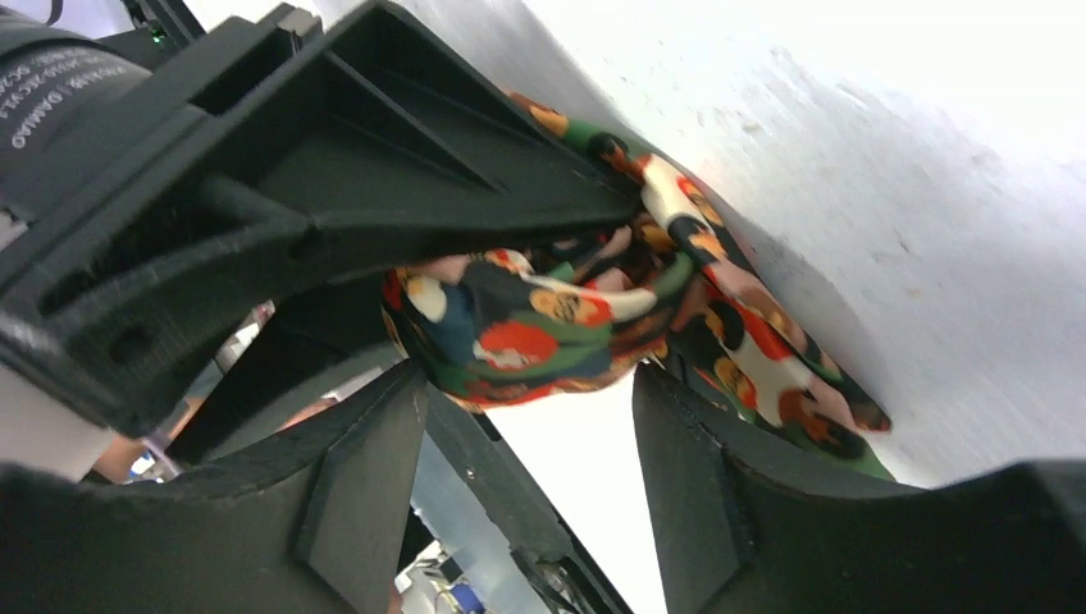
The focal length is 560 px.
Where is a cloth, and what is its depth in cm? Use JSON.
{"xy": [525, 325], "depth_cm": 11.6}
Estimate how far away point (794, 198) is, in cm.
11.8
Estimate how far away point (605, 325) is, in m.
0.119
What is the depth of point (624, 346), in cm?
12.8
